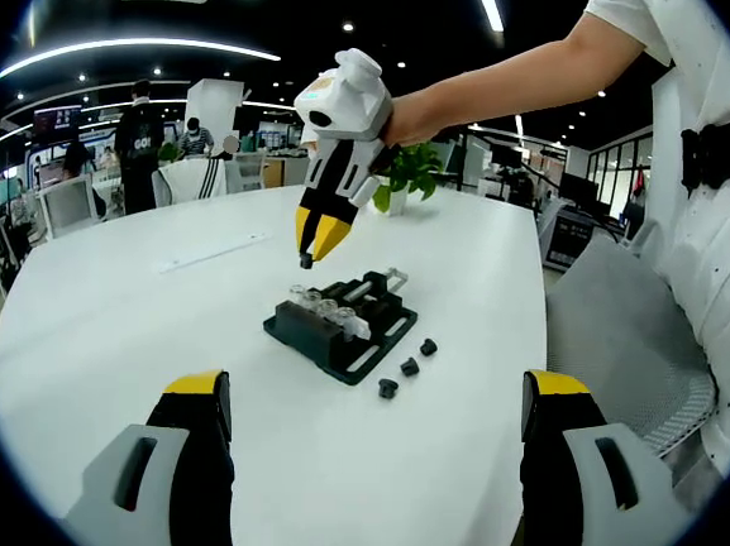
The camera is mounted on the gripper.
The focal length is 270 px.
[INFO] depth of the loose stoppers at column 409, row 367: 26.4 centimeters
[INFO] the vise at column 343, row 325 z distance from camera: 26.5 centimeters
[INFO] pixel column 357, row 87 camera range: 19.5 centimeters
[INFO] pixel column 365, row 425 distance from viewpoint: 20.7 centimeters
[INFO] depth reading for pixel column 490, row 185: 406.1 centimeters
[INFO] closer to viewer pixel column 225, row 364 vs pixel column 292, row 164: pixel column 225, row 364
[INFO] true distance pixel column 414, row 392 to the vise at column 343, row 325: 9.8 centimeters
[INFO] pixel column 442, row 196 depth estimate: 145.3 centimeters
